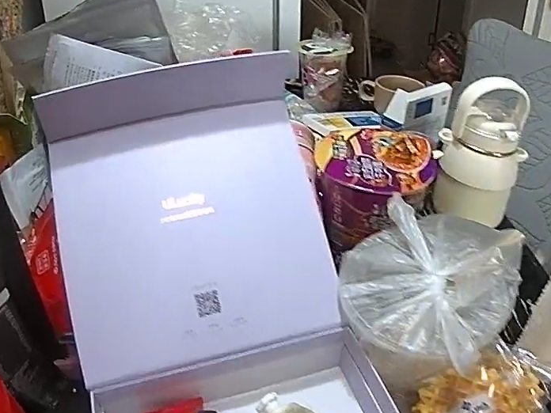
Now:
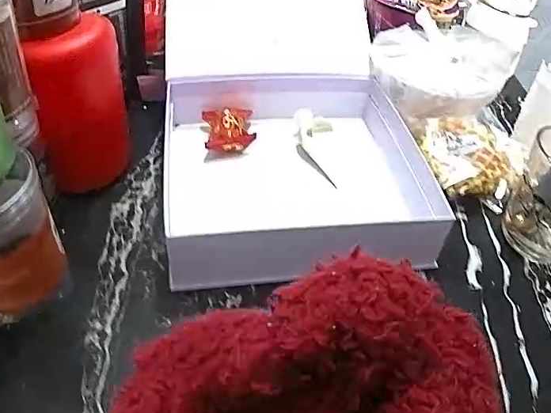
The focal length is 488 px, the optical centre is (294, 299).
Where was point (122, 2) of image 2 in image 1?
[3, 294]
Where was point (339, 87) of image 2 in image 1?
[305, 348]
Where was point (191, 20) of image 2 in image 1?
[100, 293]
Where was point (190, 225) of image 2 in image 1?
out of view
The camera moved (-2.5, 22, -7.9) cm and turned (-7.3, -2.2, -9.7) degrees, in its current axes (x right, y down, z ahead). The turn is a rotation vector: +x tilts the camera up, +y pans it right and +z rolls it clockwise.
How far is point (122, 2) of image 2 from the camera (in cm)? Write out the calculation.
Same point in image 1: (3, 294)
Lens distortion: too large to triangulate
Depth by eye: about 40.3 cm
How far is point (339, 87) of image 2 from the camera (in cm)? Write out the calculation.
Same point in image 1: (305, 348)
Lens distortion: too large to triangulate
Depth by eye: about 48.8 cm
